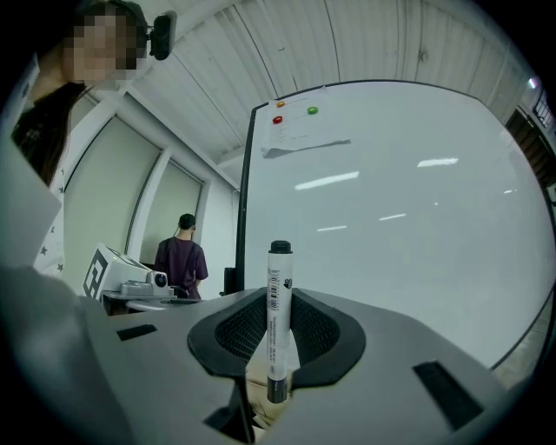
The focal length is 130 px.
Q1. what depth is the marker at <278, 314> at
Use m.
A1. 0.082 m.

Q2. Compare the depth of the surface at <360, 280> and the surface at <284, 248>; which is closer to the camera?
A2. The surface at <284, 248>.

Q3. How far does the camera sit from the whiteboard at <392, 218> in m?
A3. 0.158 m.

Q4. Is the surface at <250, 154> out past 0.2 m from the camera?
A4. Yes.

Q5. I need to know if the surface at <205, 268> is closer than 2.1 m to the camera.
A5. Yes.

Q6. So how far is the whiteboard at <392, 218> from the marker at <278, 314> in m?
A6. 0.197 m.

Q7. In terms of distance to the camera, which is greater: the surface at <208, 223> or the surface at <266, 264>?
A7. The surface at <208, 223>.

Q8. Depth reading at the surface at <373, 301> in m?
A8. 0.137 m.

